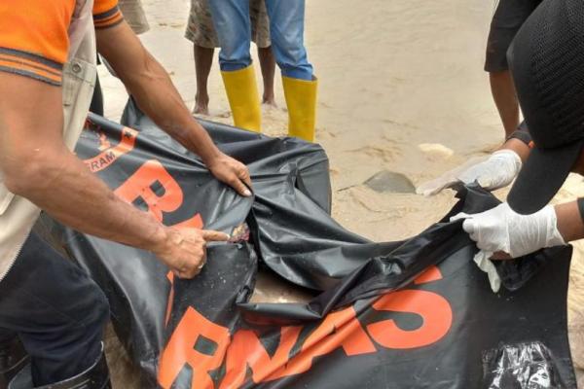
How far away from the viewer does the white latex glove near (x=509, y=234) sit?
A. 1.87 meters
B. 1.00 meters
A
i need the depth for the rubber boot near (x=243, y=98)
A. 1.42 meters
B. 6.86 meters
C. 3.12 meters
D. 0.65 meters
C
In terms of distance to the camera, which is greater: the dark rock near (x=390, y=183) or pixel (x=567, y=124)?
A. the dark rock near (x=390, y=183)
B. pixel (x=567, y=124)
A
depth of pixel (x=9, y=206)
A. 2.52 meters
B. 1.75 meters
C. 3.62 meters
B
